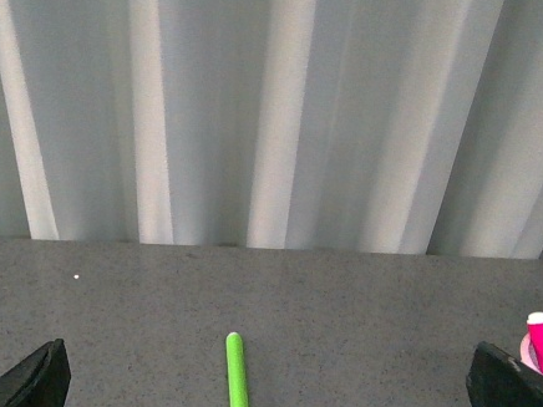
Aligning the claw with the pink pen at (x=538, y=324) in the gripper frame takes 0.221 m to the right and 0.149 m down.
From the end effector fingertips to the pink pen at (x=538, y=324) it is 0.336 m.
